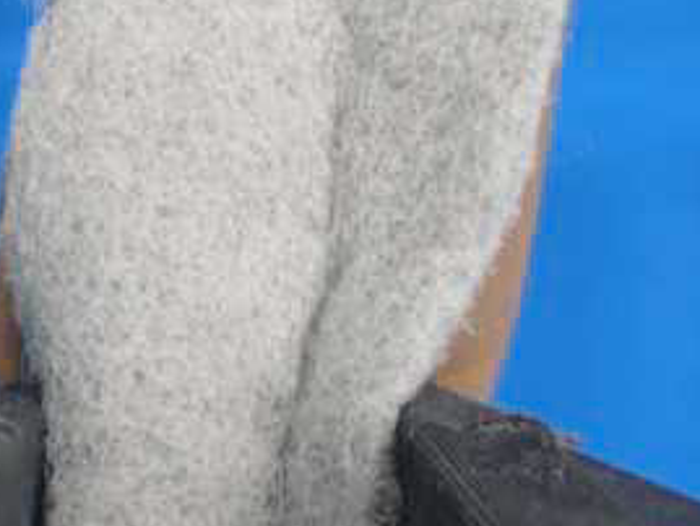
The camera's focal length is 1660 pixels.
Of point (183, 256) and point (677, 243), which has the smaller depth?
Point (183, 256).

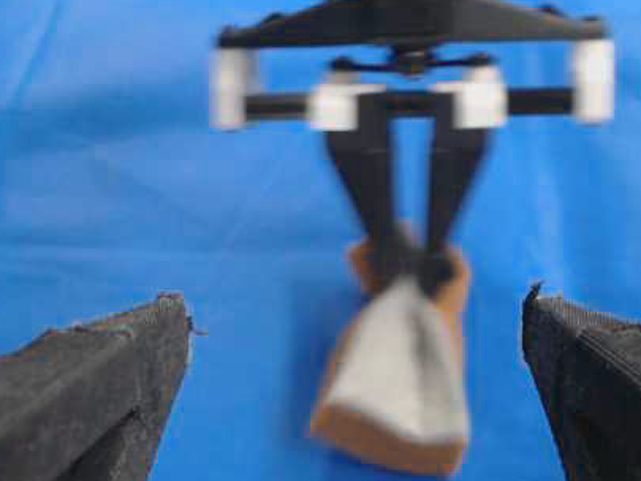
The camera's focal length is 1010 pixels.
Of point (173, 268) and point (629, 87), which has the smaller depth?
Point (173, 268).

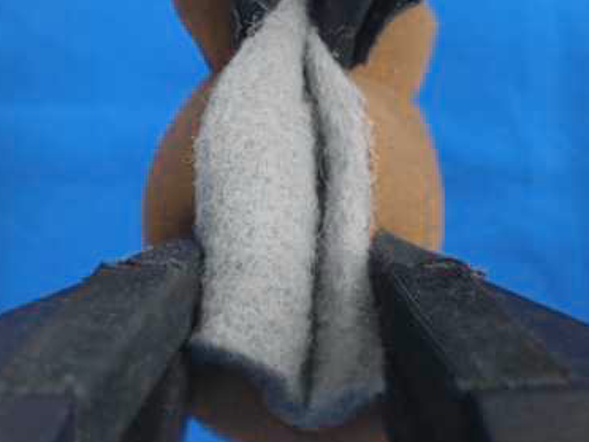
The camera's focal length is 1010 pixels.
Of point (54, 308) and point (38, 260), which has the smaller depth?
Point (54, 308).

